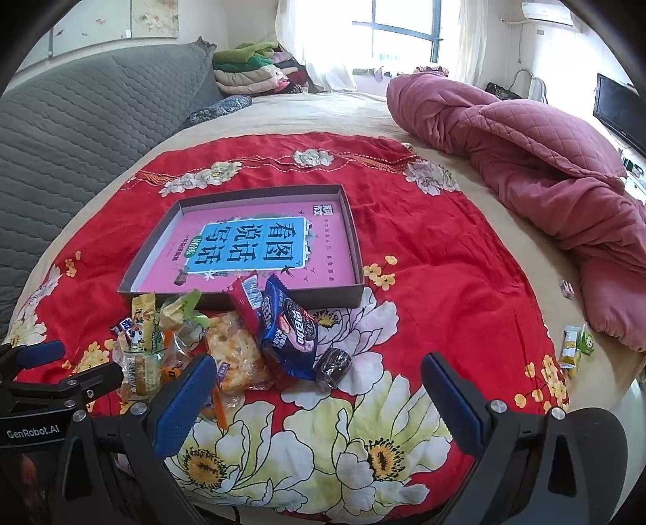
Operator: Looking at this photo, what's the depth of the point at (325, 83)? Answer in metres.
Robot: 1.907m
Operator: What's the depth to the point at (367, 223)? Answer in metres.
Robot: 0.354m
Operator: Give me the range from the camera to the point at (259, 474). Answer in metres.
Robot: 0.148m
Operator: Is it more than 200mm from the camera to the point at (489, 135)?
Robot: yep
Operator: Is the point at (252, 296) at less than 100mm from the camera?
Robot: nope
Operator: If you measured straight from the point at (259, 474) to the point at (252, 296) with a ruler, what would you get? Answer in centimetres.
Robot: 15.5cm
